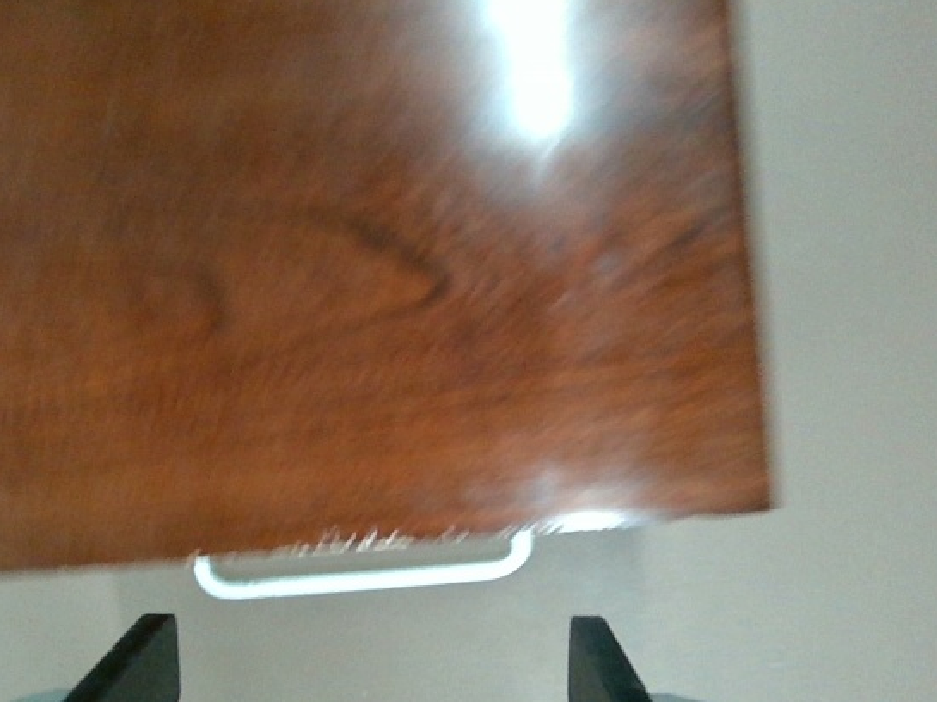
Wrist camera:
In the approach direction, what's the distance between the fingertips and the white loop handle @ (x=499, y=570)? Answer in a sentence.

Depth-wise, along the approach, the white loop handle @ (x=499, y=570) lies in front of the fingers by 30.3 centimetres.

Is the white loop handle @ (x=499, y=570) further left than the gripper is? True or false?

false

